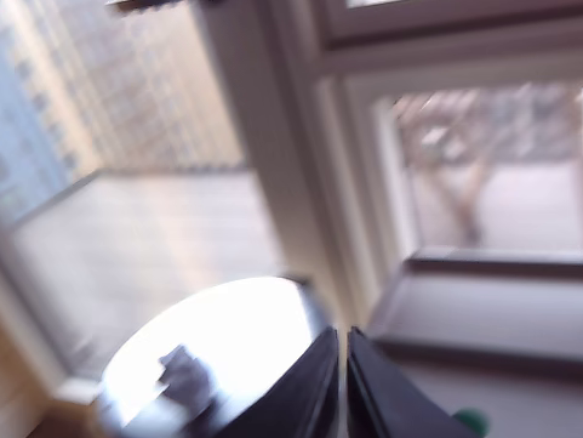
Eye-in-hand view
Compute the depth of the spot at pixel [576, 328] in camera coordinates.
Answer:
540 mm
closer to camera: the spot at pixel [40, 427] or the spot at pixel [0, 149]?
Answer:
the spot at pixel [0, 149]
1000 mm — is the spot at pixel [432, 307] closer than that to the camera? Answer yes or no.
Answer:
yes
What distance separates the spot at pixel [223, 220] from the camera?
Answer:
977 mm
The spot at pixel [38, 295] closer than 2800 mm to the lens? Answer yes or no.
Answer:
yes
